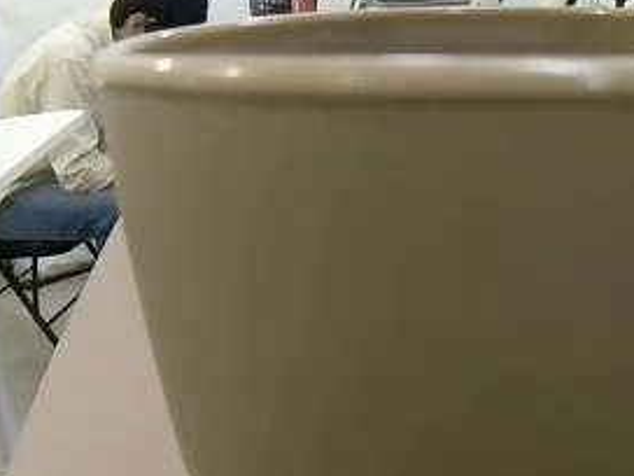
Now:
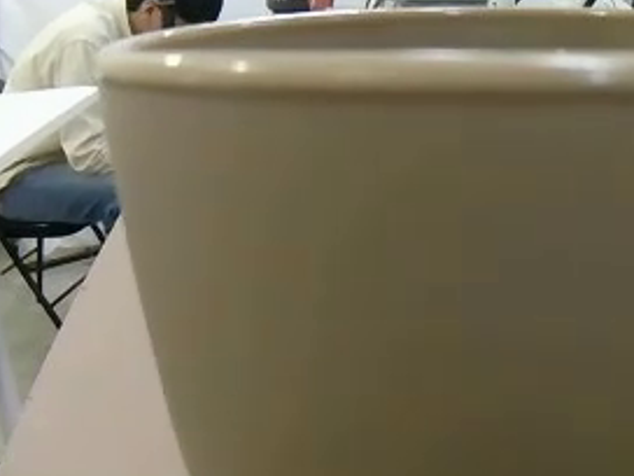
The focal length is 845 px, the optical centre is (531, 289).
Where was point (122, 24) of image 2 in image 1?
[107, 41]
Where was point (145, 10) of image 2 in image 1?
[131, 26]
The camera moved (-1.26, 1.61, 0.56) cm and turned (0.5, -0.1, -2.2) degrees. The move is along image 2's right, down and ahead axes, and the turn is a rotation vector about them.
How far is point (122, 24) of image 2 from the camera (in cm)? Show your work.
Match in image 1: (107, 41)
Lens distortion: too large to triangulate
Depth ≈ 180.8 cm
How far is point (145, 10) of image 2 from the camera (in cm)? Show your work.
Match in image 1: (131, 26)
Lens distortion: too large to triangulate
Depth ≈ 176.1 cm
